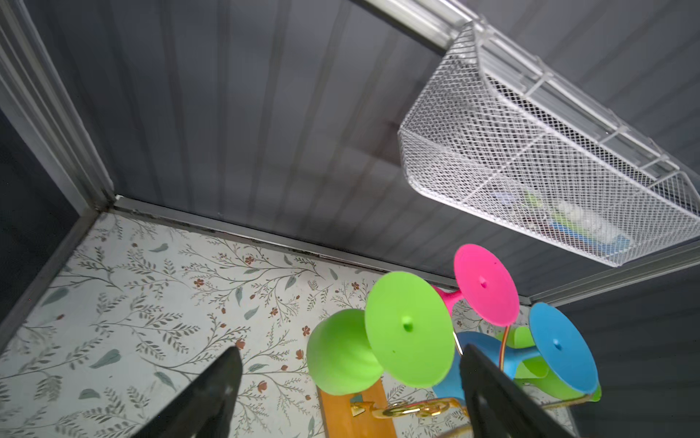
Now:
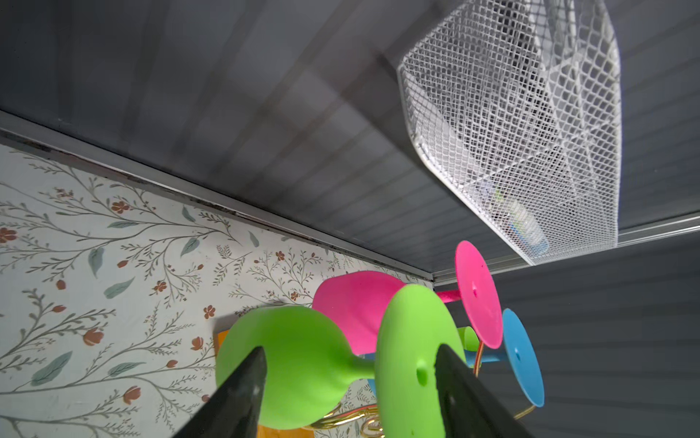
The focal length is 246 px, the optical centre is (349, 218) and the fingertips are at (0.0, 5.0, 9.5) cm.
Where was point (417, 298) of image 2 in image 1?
[400, 281]
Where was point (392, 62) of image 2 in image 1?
[402, 123]
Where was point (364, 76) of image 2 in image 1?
[385, 138]
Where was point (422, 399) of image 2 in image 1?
[408, 340]
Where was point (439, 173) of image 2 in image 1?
[431, 195]
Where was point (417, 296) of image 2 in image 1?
[400, 280]
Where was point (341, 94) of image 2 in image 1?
[373, 154]
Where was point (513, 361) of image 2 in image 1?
[545, 350]
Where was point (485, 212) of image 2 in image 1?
[504, 219]
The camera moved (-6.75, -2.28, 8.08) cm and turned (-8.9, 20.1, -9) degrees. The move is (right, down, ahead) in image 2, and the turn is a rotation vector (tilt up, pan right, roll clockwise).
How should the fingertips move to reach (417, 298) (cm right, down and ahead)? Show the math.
Match in image 1: (400, 281)
Lens distortion: small
Corrected for the turn = (400, 281) rotated by (8.9, -20.1, 9) degrees = (305, 241)
Shift in x = 305 - 417 = -112 px
Pixels from centre = 305 - 349 = -44 px
Depth = (focal length * move right - pixels from centre * move ahead) / shift = (246 * (-6.75) - (-44) * 8.08) / (-112) = (-1660.5 - (-355.52)) / (-112) = -1304.98 / (-112) = 11.7 cm
Right of the camera: about 3.2 cm
Down from the camera: about 3.5 cm
Offset = (right, down, depth) - fingertips = (3.2, 3.5, 11.7) - (0.0, 5.0, 9.5) = (3.2, -1.5, 2.2) cm
Between the fingers? no
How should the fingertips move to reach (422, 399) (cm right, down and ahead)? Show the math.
Match in image 1: (408, 340)
Lens distortion: small
Corrected for the turn = (408, 340) rotated by (8.9, -20.1, 9) degrees = (304, 295)
Shift in x = 304 - 422 = -118 px
Pixels from centre = 304 - 349 = -45 px
Depth = (focal length * move right - pixels from centre * move ahead) / shift = (246 * (-6.75) - (-45) * 8.08) / (-118) = (-1660.5 - (-363.6)) / (-118) = -1296.9 / (-118) = 11.0 cm
Right of the camera: about 3.2 cm
Down from the camera: about 7.6 cm
Offset = (right, down, depth) - fingertips = (3.2, 7.6, 11.0) - (0.0, 5.0, 9.5) = (3.2, 2.6, 1.5) cm
Between the fingers? no
